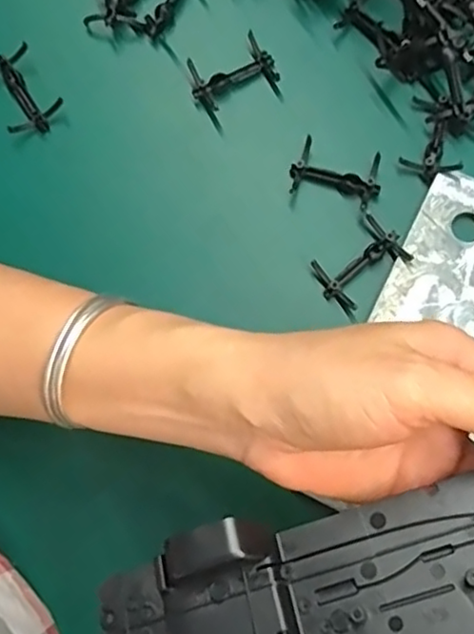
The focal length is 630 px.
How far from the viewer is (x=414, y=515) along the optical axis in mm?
214

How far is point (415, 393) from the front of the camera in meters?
0.19

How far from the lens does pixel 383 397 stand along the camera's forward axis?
0.19 m

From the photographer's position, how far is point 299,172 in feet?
1.17

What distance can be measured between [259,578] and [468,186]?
243mm

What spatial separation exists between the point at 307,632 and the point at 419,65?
12.19 inches

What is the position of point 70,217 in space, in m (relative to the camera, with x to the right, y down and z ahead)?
(-0.104, -0.062, 0.405)

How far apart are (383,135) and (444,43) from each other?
57mm

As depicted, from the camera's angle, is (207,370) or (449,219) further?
(449,219)

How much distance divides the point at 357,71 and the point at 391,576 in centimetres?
29.4

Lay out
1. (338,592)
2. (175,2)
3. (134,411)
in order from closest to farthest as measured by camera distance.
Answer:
(338,592), (134,411), (175,2)

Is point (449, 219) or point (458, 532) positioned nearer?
point (458, 532)

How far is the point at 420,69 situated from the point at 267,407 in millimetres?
254

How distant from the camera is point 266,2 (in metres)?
0.40

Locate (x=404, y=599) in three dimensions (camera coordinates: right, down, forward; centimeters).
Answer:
(5.6, 9.3, 20.2)

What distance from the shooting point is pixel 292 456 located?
0.22 metres

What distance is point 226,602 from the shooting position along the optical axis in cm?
21.2

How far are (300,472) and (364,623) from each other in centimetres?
5.4

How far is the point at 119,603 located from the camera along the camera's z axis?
0.729 ft

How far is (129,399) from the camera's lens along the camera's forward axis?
24.2 centimetres

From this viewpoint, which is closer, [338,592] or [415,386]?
[415,386]

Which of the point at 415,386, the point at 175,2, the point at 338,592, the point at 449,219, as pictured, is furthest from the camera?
the point at 175,2

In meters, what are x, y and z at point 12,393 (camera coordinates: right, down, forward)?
(-0.098, 0.034, 0.281)
